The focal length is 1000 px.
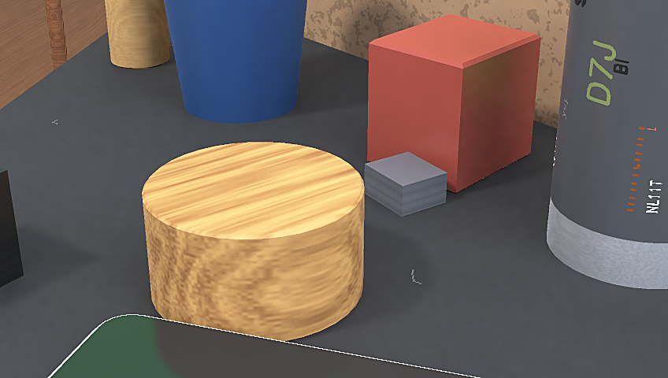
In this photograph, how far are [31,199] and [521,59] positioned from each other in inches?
6.89

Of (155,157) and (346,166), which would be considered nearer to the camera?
(346,166)

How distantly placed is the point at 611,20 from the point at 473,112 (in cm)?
7.9

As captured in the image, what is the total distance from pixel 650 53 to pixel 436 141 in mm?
95

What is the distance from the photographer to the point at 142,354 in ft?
0.80

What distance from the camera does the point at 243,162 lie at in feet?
0.94

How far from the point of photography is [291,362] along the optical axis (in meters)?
0.24

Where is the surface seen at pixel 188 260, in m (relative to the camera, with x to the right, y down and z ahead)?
(-0.037, 0.018, 0.255)

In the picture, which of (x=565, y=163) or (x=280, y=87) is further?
(x=280, y=87)

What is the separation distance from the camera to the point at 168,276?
0.862ft

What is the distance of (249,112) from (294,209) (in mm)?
146

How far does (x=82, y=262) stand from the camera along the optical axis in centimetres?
30.2

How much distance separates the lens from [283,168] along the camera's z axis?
0.28 m

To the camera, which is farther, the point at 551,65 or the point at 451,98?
the point at 551,65

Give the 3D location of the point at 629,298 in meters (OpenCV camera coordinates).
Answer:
(0.084, 0.031, 0.283)

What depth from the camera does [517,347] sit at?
26.1 cm

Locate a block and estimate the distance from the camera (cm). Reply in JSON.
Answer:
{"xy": [405, 183], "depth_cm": 32.6}

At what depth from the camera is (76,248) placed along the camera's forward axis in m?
0.31
